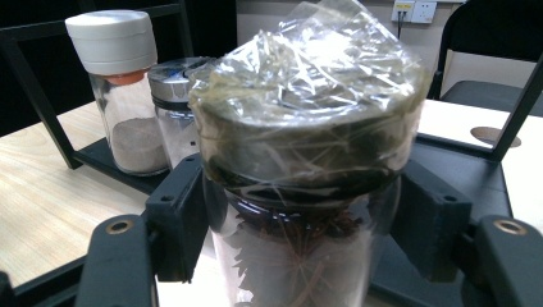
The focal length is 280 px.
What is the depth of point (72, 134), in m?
0.360
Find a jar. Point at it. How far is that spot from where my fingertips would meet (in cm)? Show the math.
Where the fingertips would meet: at (292, 171), depth ≈ 11.2 cm
Jar: at (170, 73), depth ≈ 18.9 cm
Ahead = object depth - fingertip depth = 18.9 - 11.2 = 7.7 cm
Right of the fingertips ≈ -7.6 cm
Down from the fingertips ≈ -6.2 cm
Distance = sqrt(ahead^2 + right^2 + down^2) = sqrt(7.7^2 + (-7.6)^2 + (-6.2)^2) = 12.5 cm
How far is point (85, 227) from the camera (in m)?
0.232
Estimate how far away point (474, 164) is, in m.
0.268
